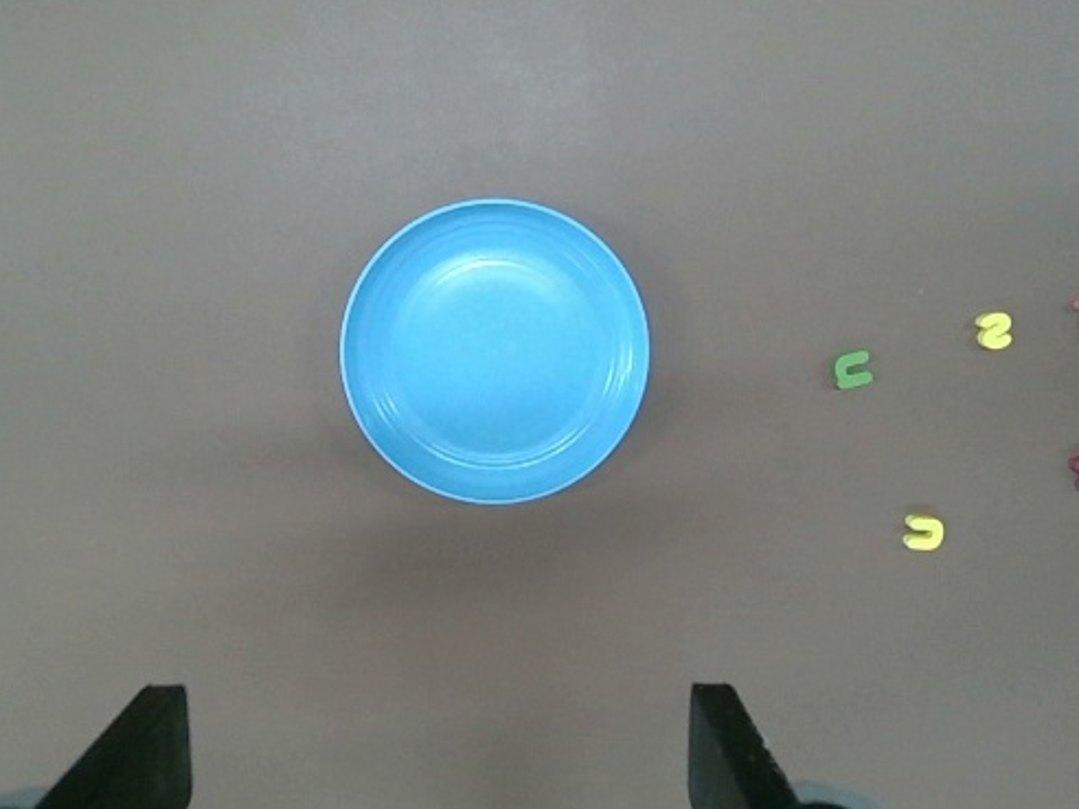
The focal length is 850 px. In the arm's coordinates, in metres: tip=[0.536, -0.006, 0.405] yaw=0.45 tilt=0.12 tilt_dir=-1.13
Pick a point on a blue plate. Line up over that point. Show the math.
Blue plate: at (496, 334)
Spot straight below the gripper: (480, 349)
Gap right in the image ≈ 0.011 m
Gap up in the image ≈ 0.010 m
Image right, in the arm's axes = (cos(yaw), sin(yaw)) = (cos(0.45), sin(0.45)) = (0.900, 0.435)
Image up, in the arm's axes = (-sin(yaw), cos(yaw)) = (-0.435, 0.900)
Move = gap right × image right + gap up × image up = 0.011 × (0.900, 0.435) + 0.010 × (-0.435, 0.900) = (0.006, 0.014) m
Target = tip + move = (0.536, -0.006) + (0.006, 0.014) = (0.542, 0.008) m
Length of the move = √(0.006² + 0.014²) = 0.015 m
Already lined up (within 0.02 m)? 0.015 < 0.02, so yes
